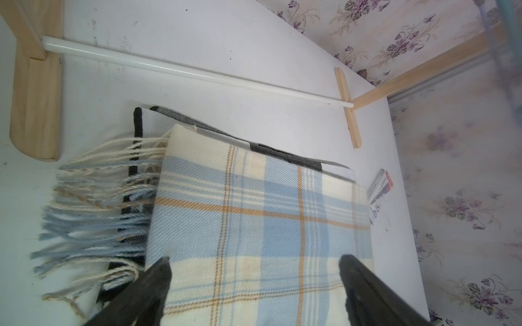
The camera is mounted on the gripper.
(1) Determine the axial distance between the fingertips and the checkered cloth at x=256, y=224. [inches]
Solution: Roughly 5.1 inches.
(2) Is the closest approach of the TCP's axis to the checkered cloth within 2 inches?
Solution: nope
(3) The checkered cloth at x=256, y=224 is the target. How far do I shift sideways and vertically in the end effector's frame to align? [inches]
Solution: Left by 0.1 inches, then down by 4.1 inches.
